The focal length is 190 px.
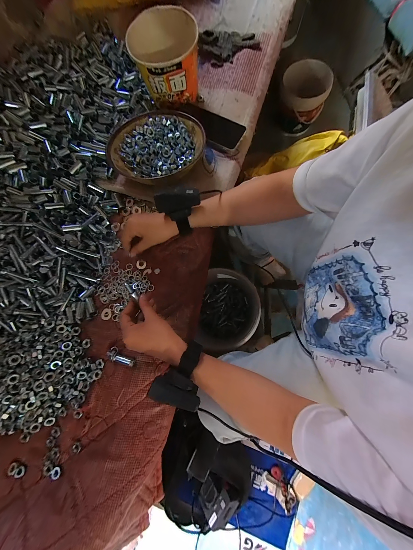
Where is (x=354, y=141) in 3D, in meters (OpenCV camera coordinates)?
(0.168, -0.151, 0.221)

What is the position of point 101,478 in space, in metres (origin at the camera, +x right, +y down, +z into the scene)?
(-0.169, 0.327, 0.313)

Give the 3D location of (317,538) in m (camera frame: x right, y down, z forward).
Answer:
(0.387, 0.920, 0.679)

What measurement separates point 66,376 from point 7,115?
1.769 ft

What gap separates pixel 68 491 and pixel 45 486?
4.6 centimetres

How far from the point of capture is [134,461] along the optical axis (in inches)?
12.71

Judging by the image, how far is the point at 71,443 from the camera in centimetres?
34.2

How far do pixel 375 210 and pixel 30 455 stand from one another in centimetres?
64.0

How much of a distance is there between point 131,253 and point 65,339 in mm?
212

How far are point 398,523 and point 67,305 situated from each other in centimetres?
50.0

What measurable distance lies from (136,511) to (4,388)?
33.3 centimetres

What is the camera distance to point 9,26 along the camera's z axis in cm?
47.2

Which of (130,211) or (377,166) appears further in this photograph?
(130,211)

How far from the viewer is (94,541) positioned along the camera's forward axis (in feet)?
0.948

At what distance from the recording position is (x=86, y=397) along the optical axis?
35.5 cm

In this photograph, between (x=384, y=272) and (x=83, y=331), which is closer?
(x=384, y=272)

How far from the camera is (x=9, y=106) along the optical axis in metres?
0.406

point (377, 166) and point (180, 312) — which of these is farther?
point (180, 312)

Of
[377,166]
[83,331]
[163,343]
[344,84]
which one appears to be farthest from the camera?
[344,84]

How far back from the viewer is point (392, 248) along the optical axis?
7.81 inches

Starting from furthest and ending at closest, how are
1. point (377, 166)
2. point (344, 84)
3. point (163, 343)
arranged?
point (344, 84), point (163, 343), point (377, 166)

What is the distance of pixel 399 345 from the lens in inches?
7.44

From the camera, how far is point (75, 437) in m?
0.343
